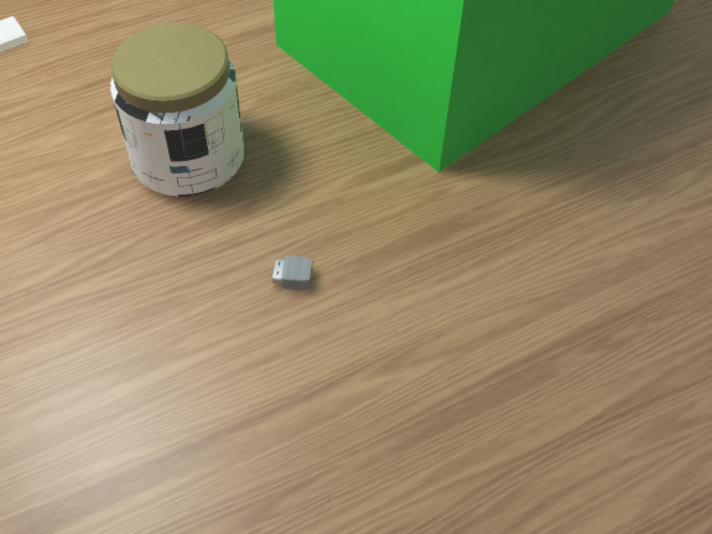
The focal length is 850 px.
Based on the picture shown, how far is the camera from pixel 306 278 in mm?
581

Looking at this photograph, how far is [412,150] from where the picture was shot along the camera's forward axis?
0.67 meters

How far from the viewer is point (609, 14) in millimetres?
689

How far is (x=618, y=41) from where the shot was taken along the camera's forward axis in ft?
2.42

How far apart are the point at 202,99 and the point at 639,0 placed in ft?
1.27

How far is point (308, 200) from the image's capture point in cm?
63.7

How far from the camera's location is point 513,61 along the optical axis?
62.4 cm

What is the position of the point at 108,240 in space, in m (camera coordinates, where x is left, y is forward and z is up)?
(0.179, 0.611, 0.019)

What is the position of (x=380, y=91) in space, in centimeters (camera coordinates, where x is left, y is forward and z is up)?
(-1.9, 65.4, 13.6)

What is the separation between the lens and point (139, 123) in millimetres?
573

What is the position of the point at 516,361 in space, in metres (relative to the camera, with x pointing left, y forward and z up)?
(-0.104, 0.561, -0.061)

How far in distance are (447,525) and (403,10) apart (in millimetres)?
334

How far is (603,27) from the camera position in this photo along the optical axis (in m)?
0.70

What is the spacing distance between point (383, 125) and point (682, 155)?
0.771 feet

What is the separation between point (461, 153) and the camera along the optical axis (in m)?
0.66
